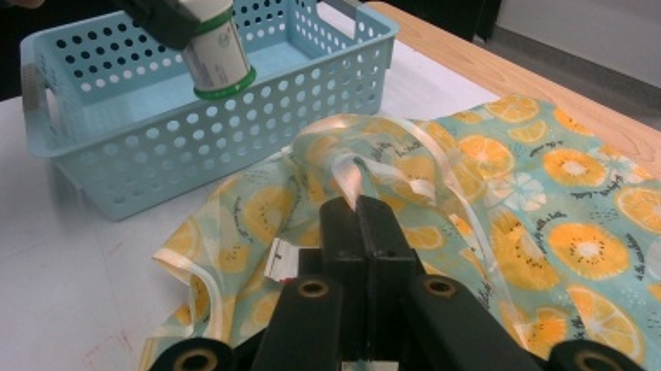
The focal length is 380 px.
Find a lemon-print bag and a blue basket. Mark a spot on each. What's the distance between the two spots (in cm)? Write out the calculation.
Lemon-print bag: pixel (535, 218), depth ≈ 27.4 cm
Blue basket: pixel (140, 142), depth ≈ 26.1 cm
Gap across the image ≈ 28.9 cm
Depth gap = 27.4 − 26.1 = 1.3 cm
Distance = √(gap across the image² + depth gap²) = √(28.9² + 1.3²) = 28.9 cm
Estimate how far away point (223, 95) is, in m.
0.211
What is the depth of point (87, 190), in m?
0.268
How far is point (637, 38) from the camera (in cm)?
129.4
